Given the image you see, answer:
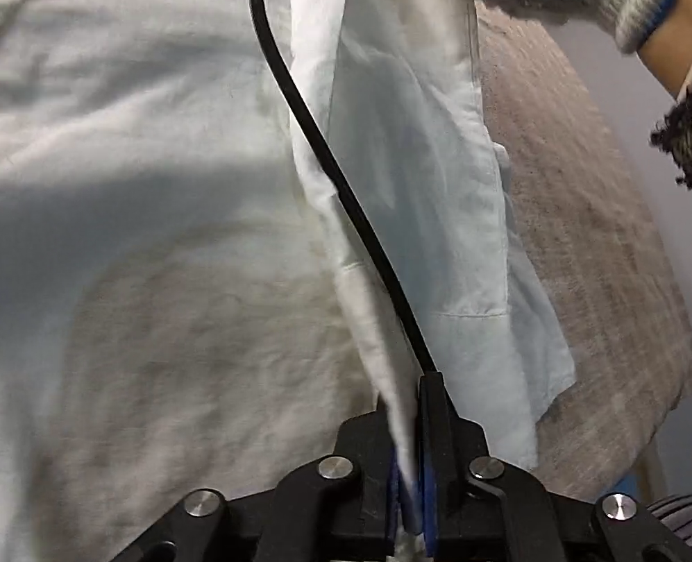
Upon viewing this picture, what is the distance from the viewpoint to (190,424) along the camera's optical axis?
0.095 metres

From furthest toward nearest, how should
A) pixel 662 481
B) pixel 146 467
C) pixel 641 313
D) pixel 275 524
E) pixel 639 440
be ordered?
pixel 662 481 → pixel 641 313 → pixel 639 440 → pixel 146 467 → pixel 275 524

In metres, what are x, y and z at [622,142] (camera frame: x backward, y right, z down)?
(-0.925, 0.724, -0.375)

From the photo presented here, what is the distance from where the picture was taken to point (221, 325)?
0.109 m

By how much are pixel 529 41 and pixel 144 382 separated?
53.5 centimetres

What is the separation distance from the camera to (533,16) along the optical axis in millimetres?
148

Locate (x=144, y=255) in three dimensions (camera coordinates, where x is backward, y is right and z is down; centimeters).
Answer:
(-10.3, -5.3, -0.6)

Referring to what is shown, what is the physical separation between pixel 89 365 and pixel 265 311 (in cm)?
5.1

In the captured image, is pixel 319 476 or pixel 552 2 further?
pixel 552 2

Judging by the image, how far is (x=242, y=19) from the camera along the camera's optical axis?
0.493ft

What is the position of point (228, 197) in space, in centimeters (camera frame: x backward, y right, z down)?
(-12.3, -3.5, -2.4)

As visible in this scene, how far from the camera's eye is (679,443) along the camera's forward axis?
85.3cm

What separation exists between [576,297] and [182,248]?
0.220 meters

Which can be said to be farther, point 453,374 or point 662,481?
point 662,481

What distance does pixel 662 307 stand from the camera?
0.361 m

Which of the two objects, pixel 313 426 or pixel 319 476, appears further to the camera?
pixel 313 426

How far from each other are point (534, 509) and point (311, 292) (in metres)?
0.086

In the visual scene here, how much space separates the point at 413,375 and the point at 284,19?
0.156 m

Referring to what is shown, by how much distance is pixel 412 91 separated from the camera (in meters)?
0.178

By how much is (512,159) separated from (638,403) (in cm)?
19.3

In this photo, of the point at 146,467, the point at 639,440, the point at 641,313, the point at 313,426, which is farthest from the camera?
the point at 641,313

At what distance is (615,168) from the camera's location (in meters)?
0.432

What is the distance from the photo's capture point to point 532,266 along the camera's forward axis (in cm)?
19.4
